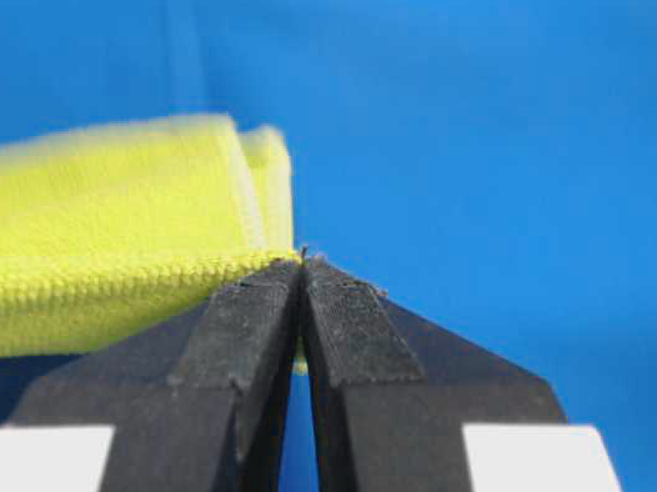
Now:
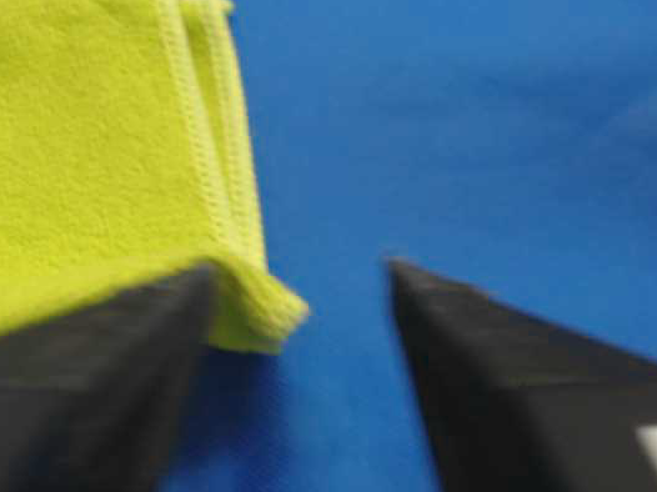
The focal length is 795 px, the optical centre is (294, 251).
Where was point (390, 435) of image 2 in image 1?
out of view
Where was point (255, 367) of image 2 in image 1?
out of view
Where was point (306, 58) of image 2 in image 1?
hidden
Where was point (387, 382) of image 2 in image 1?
out of view
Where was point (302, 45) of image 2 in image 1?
hidden
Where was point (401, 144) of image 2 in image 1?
hidden
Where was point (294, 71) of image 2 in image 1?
hidden
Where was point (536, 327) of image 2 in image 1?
on the gripper
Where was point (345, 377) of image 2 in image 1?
out of view
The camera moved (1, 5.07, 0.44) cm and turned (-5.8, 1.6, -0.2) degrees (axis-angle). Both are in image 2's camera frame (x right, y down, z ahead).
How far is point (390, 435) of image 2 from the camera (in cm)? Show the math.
Same point in image 1: out of view, so can't triangulate
Depth ≈ 19.2 cm
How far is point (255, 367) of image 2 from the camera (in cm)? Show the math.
Same point in image 1: out of view, so can't triangulate
Depth ≈ 19.6 cm
